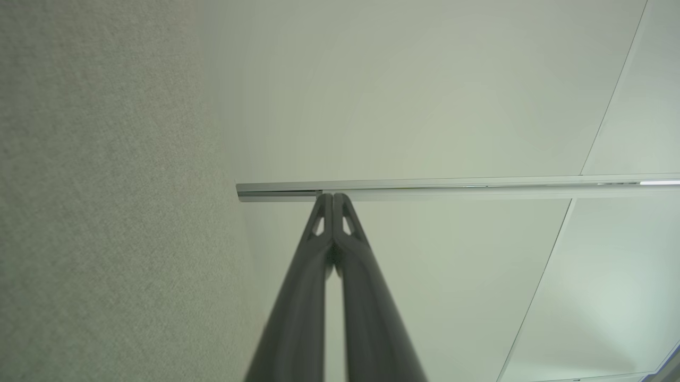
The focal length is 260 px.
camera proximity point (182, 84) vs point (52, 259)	Point (52, 259).
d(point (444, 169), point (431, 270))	30.9 centimeters.
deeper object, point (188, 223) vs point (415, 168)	Point (415, 168).
